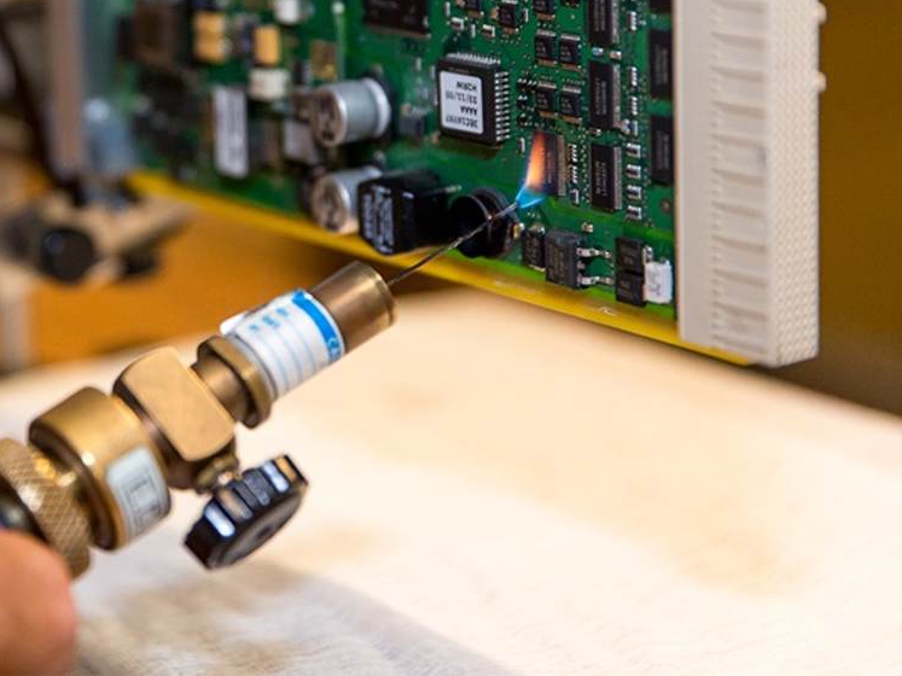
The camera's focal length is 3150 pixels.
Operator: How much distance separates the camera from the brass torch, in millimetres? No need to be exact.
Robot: 468 millimeters.
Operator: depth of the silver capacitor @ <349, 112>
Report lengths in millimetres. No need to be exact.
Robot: 512 millimeters.
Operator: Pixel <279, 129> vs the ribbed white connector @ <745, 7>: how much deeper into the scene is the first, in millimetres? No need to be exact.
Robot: 99 millimeters.
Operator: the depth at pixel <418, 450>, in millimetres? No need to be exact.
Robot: 620 millimeters.
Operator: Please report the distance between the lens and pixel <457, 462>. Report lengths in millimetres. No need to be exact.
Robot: 611 millimeters.
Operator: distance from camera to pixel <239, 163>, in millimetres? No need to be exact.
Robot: 551 millimeters.
